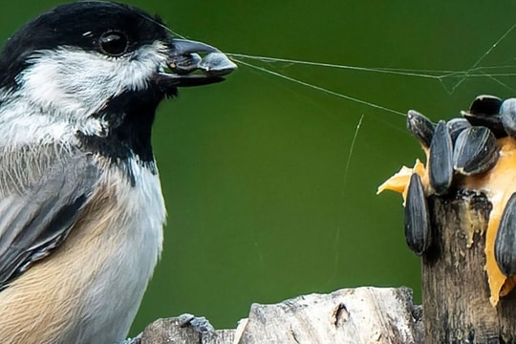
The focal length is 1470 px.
Prompt: closer one? the sunflower seed near x=417, y=218 / point x=14, y=231
Response: The sunflower seed near x=417, y=218

Prompt: What's the z-distance of point x=108, y=124 from the camera? No need to be exact.
Response: 26 cm

Prompt: So is point x=32, y=102 further from the camera than 50 cm, would you say?
Response: No

Prompt: Tell me how far into the scene point x=512, y=146 sits, measured from the camera. No need to be exact.
Response: 20 cm

Prompt: Give the 3D distance separating point x=108, y=124 and the sunflower seed near x=417, y=218. No need to be exact.
Response: 8 cm

